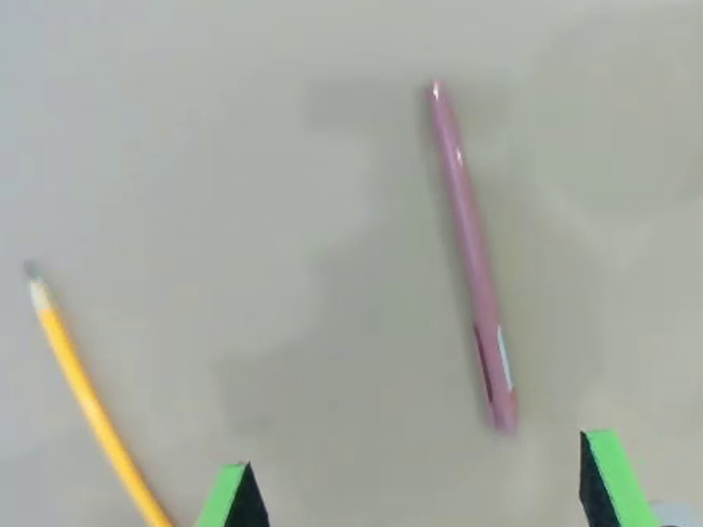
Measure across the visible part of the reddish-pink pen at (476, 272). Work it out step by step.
Actual span ≈ 14.4 cm
Endpoints: (440, 83), (507, 431)
Span in pixels = √((507 - 440)² + (431 - 83)²) = 354 px
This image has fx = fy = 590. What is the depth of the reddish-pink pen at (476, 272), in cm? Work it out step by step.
Distance = focal length × actual span / span in pixels = 590 × 14.4 / 354 = 24.0 cm
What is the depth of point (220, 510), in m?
0.12
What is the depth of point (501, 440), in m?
0.24
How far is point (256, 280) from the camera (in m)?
0.23
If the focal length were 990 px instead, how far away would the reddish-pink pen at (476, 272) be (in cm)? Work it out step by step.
Distance = focal length × actual span / span in pixels = 990 × 14.4 / 354 = 40.3 cm
